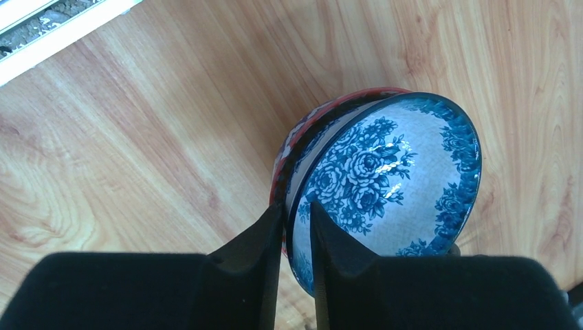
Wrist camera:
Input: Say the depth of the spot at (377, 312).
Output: around 3.7 cm
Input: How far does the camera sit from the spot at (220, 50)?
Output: around 16.4 cm
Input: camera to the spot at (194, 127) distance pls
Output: around 17.5 cm
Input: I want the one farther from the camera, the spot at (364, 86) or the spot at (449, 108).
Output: the spot at (364, 86)
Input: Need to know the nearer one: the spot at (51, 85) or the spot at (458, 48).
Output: the spot at (51, 85)
